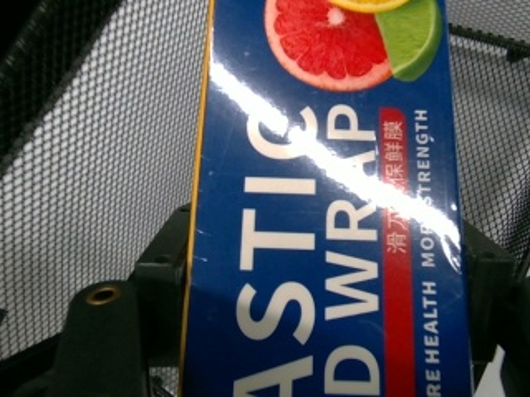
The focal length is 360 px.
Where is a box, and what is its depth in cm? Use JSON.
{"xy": [325, 248], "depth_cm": 7.3}
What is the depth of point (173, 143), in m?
0.282
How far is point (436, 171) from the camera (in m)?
0.076
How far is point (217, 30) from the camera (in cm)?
8.4
